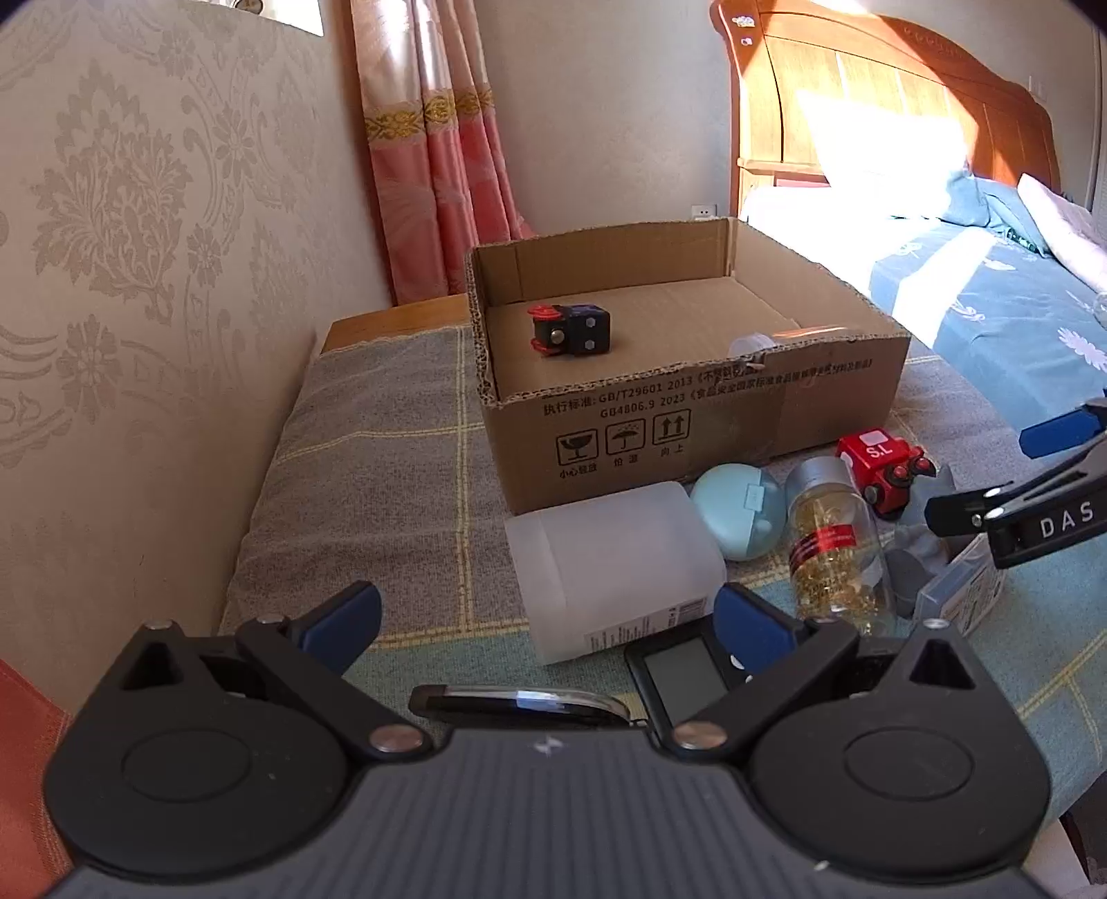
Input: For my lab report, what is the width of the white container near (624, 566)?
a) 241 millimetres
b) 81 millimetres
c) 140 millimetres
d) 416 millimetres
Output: b
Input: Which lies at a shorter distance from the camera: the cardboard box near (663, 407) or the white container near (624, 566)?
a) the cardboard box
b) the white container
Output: b
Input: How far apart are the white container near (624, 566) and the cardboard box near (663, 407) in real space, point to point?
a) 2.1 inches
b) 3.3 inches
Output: b
